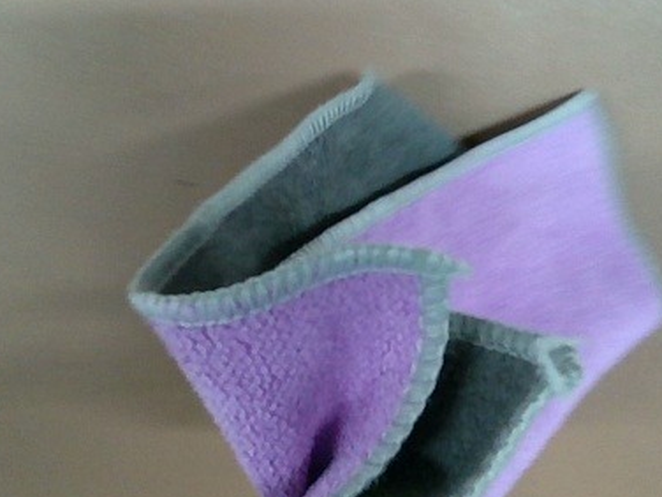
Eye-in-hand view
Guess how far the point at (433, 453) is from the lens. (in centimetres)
12.7 centimetres.

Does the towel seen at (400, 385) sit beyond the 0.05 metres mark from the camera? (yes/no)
Yes.

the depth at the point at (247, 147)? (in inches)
10.0 inches.

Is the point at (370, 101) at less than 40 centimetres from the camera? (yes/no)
Yes.

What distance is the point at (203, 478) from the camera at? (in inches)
12.2 inches.

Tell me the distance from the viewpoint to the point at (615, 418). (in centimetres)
28.0 centimetres.

